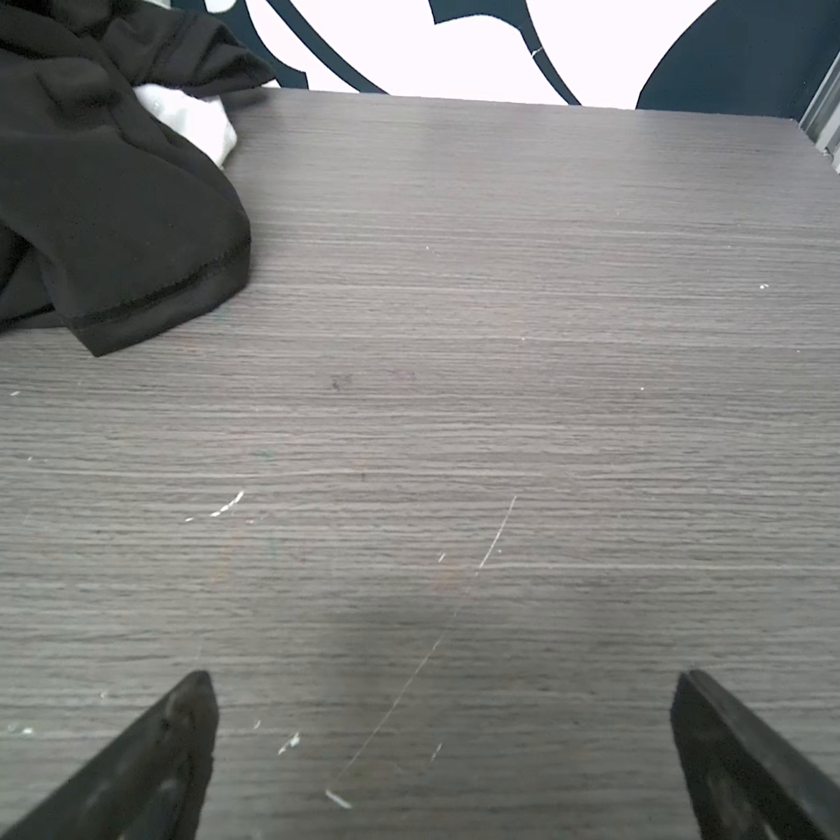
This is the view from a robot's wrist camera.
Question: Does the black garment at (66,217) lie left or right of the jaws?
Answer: left

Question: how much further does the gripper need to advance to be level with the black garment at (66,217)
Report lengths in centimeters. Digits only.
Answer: 13.3

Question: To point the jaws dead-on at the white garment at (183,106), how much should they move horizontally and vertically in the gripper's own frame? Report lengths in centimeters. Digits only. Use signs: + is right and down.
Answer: (-15.0, -11.9)

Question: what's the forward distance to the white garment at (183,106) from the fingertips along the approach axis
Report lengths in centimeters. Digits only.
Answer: 26.0

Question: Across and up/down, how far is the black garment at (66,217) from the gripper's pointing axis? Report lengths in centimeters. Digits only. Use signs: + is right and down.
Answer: (-14.3, -7.3)

